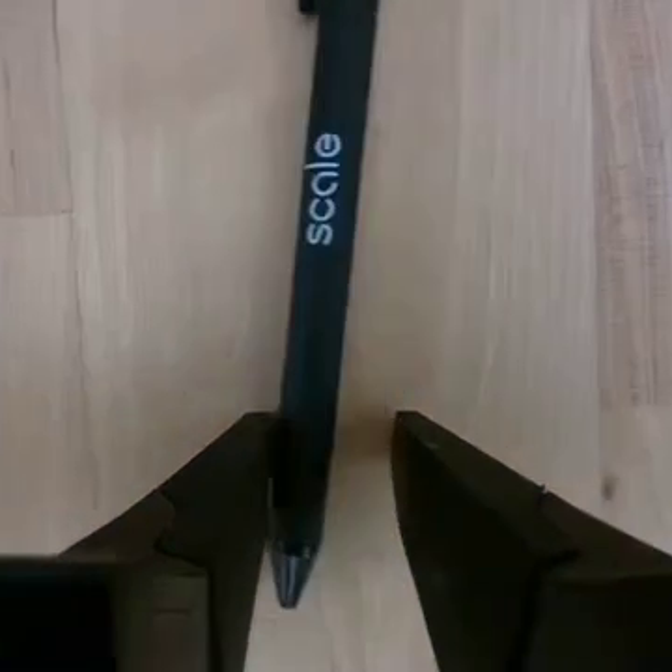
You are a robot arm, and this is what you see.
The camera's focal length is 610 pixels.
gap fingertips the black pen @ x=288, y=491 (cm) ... 1.6
